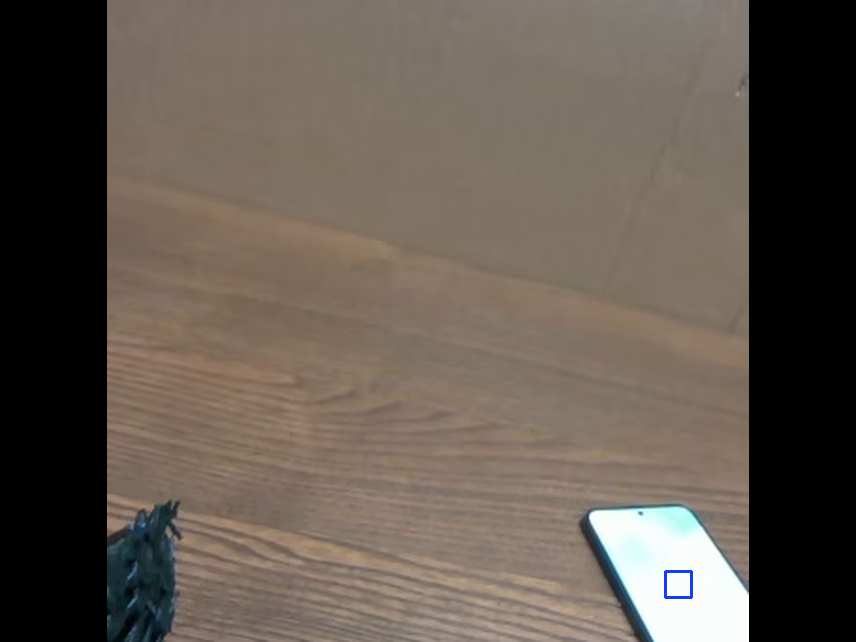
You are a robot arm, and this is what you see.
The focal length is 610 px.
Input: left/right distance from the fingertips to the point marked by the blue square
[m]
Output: Right by 0.108m
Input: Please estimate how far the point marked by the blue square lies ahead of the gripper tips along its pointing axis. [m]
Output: About 0.159m
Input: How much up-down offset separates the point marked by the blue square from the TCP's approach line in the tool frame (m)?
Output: Down by 0.183m
